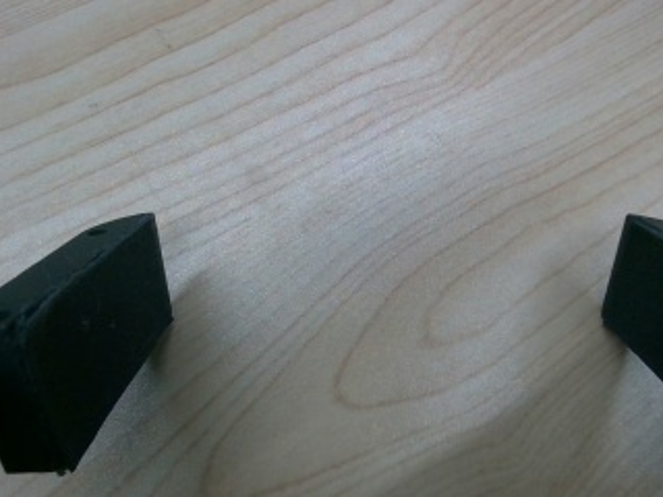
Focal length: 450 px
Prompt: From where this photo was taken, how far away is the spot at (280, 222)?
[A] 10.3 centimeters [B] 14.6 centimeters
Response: A

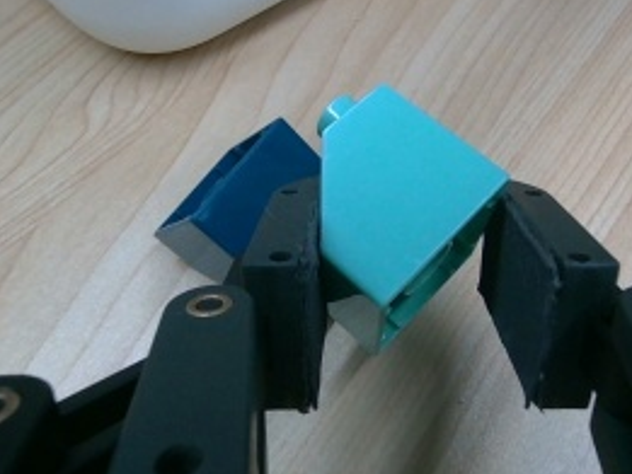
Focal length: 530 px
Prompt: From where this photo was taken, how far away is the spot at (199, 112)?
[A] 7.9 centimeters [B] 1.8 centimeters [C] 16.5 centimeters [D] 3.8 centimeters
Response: C

